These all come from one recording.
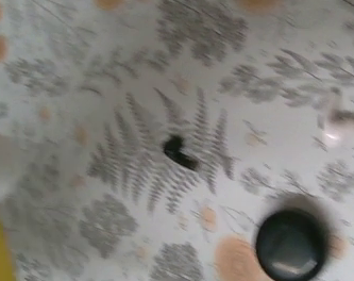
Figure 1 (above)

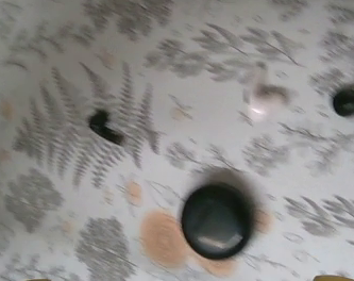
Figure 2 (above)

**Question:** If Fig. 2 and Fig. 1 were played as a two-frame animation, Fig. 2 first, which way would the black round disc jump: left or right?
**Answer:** Right

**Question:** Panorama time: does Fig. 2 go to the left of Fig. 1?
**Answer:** No

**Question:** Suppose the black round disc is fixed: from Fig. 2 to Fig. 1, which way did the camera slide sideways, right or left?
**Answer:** Left

